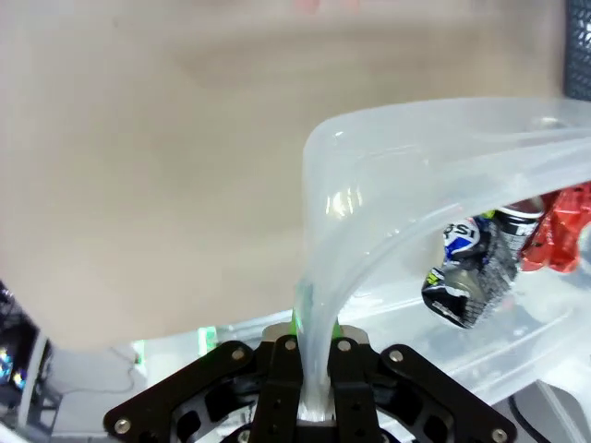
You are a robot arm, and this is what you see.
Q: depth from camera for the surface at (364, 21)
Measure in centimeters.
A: 29.0 centimeters
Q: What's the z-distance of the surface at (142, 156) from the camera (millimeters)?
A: 325 millimeters
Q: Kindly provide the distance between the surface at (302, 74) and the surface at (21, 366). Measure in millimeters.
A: 2111 millimeters
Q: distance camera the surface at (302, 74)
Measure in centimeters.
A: 31.3 centimeters
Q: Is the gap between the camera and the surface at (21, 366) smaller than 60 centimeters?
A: no
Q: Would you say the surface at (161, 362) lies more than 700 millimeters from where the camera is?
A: no
